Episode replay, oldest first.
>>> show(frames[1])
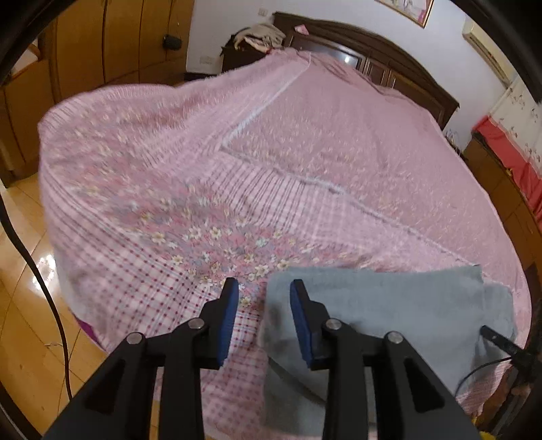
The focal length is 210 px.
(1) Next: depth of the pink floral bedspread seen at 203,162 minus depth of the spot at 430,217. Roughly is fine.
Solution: -3 inches
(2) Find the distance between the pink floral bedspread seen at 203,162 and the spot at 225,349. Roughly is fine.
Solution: 7 inches
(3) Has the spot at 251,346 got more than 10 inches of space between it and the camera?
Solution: No
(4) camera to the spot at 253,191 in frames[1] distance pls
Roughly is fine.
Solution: 8 inches
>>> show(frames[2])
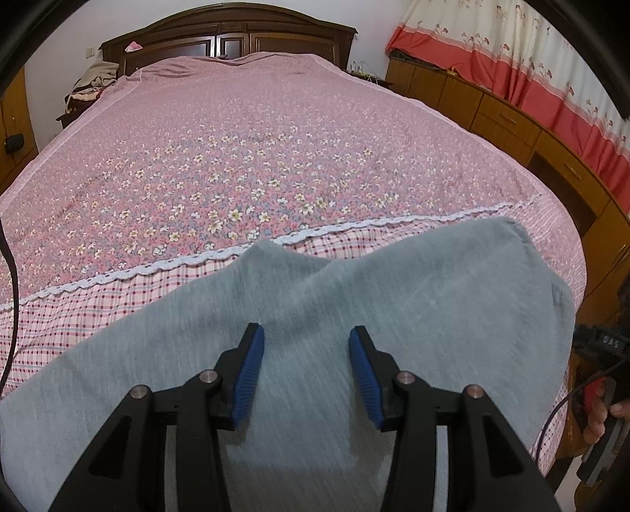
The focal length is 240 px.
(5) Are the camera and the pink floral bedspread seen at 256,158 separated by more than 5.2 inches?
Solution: Yes
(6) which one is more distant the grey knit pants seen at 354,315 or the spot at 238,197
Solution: The spot at 238,197
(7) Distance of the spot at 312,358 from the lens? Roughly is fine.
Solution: 4 inches
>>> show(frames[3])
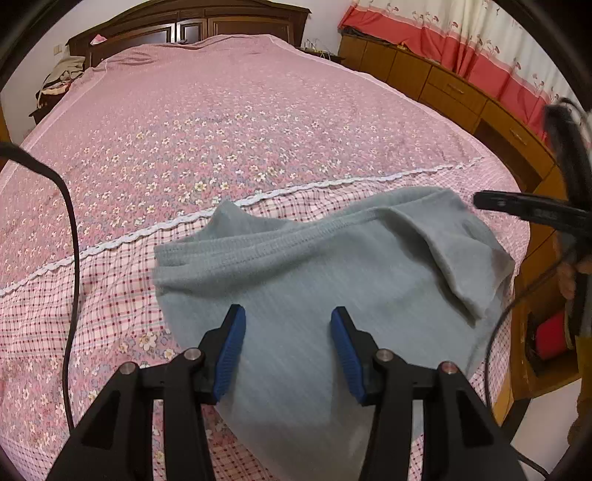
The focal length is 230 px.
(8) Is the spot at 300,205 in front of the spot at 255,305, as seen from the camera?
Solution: No
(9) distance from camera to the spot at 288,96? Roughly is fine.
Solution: 14 inches
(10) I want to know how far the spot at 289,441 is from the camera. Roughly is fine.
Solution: 4 inches
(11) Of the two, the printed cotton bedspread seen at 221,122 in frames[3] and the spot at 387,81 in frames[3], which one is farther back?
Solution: The spot at 387,81 in frames[3]
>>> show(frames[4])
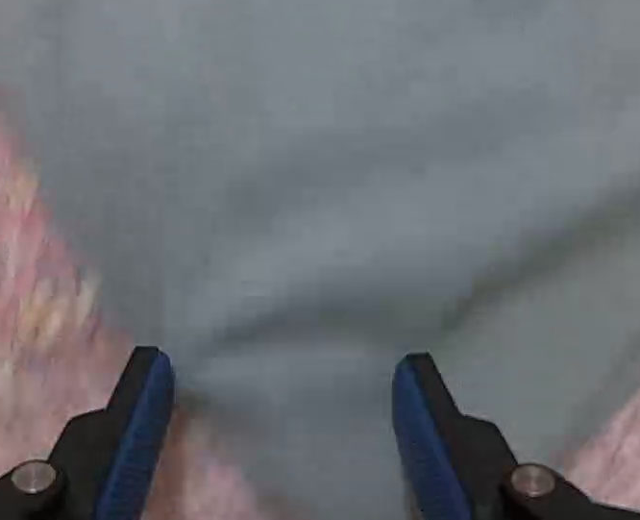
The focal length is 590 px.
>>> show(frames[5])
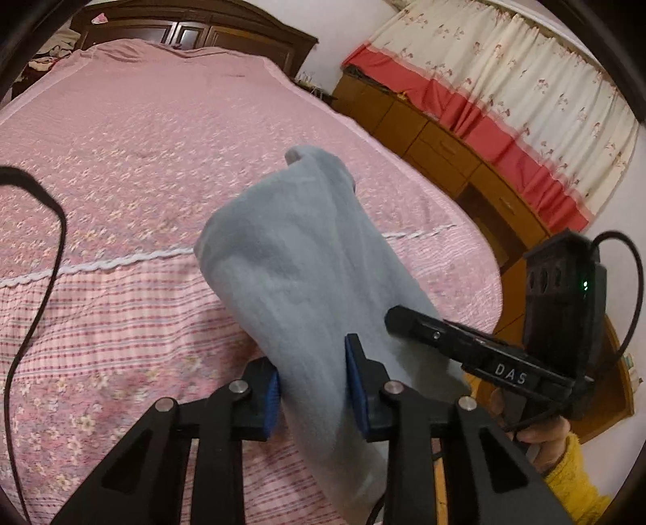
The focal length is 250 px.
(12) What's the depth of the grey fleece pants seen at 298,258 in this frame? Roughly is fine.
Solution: 4 inches
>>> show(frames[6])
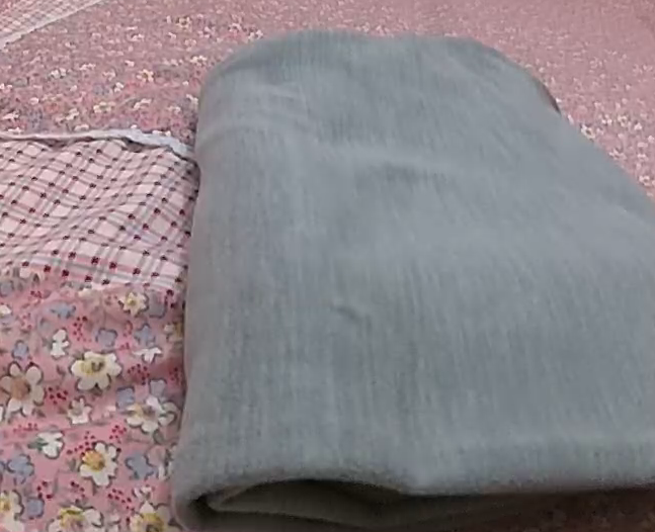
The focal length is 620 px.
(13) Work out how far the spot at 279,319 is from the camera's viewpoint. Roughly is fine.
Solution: 5 inches
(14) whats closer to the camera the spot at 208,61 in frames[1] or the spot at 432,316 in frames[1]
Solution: The spot at 432,316 in frames[1]
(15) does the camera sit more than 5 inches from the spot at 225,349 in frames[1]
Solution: No
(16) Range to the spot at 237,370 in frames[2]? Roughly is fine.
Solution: 3 inches
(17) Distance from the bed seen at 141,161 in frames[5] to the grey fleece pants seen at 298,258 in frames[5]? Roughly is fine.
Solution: 10 inches
